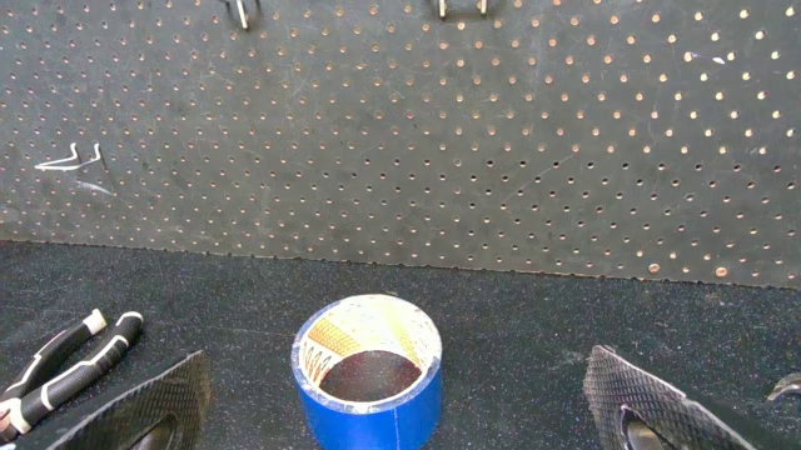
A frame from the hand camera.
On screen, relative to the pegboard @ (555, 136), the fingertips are lower.
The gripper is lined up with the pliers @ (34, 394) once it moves 24.5 cm left and 15.2 cm down.
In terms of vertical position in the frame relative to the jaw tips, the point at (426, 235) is further up.
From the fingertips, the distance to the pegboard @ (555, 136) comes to 26.4 cm.
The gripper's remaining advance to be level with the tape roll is 15.2 cm.
